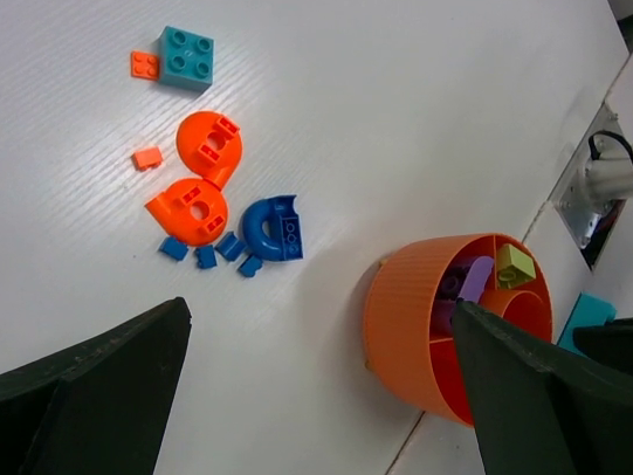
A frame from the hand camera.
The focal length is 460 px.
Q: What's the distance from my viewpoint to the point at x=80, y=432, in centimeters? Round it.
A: 9
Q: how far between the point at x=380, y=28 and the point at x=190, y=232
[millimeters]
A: 258
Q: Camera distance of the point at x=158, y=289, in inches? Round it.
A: 12
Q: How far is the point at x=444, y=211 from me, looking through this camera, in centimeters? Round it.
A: 45
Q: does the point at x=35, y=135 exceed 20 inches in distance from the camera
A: No
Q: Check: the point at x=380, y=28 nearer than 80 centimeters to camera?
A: Yes
